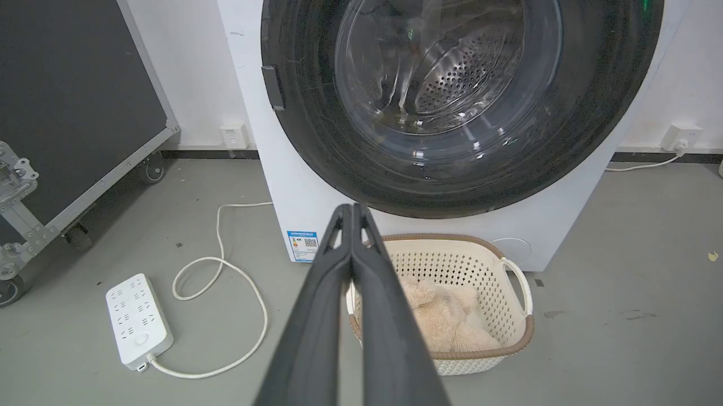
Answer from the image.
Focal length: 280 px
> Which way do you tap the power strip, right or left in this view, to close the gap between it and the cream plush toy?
right
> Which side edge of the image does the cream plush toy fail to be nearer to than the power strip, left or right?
left
